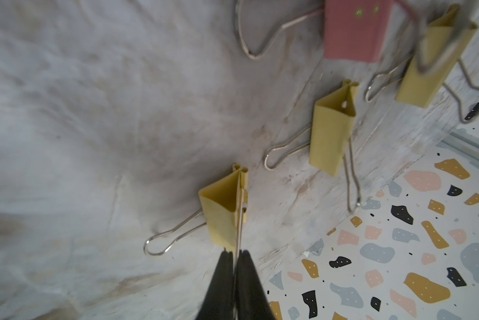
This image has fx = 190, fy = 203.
### Pretend the robot grabs the pink clip at pixel [354, 24] and brings it to the yellow clip at pixel [220, 213]. Does the gripper carry it left or right in the frame?
Left

### With respect to the image's vertical axis, is the yellow clip at pixel [220, 213] displaced down or up from the pink clip at pixel [354, 24]?
Down

### Is the pink clip at pixel [354, 24] supposed to come closer to the camera or go farther from the camera to get to the yellow clip at pixel [220, 213]?
Farther

